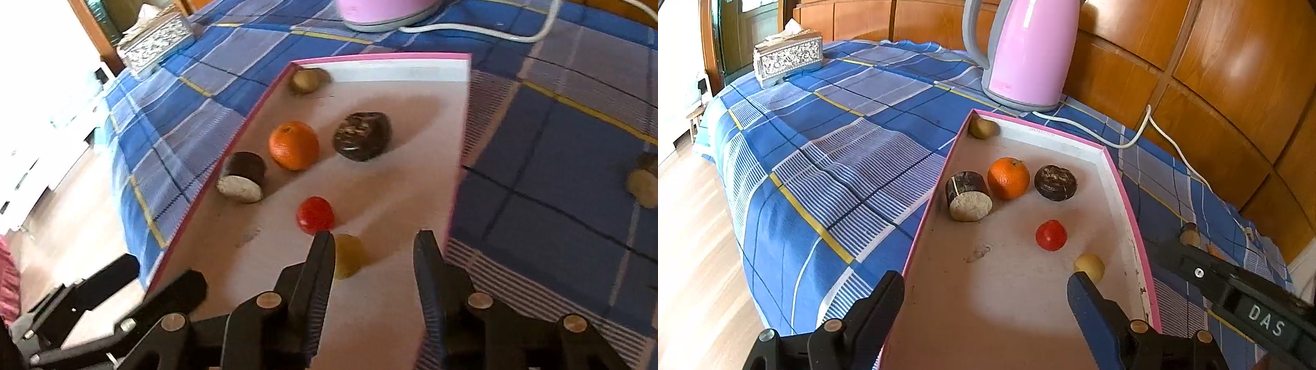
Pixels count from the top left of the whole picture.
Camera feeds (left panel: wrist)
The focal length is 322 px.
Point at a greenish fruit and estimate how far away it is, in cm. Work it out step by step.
Location: (308, 80)
Endpoints: (289, 89), (325, 71)
Size in pixels = √((325 - 289)² + (89 - 71)²) = 40 px
Real size ≈ 4.1 cm
Distance from the camera = focal length × real size / size in pixels = 322 × 4.1 / 40 = 33.0 cm
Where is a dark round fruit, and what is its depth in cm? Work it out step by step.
Location: (363, 128)
Endpoints: (333, 137), (390, 137)
Size in pixels = 390 - 333 = 57 px
Real size ≈ 4.3 cm
Distance from the camera = focal length × real size / size in pixels = 322 × 4.3 / 57 = 24.3 cm
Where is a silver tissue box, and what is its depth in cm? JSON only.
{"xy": [158, 40], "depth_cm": 54.2}
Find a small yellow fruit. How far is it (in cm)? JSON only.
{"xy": [352, 254], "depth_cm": 18.4}
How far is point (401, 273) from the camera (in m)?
0.179
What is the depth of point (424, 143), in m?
0.239
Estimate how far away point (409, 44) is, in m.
0.343
